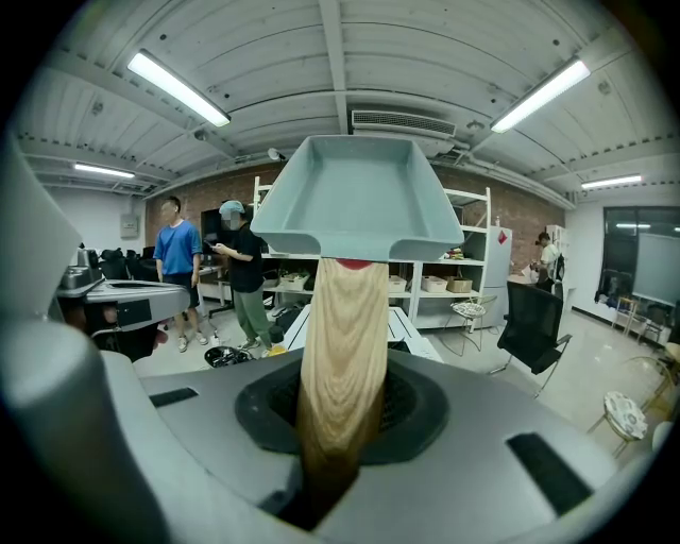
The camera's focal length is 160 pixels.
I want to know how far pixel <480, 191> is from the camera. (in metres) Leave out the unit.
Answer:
2.07
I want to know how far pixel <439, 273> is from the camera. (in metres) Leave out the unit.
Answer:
2.34
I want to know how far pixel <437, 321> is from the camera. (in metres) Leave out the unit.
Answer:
1.98
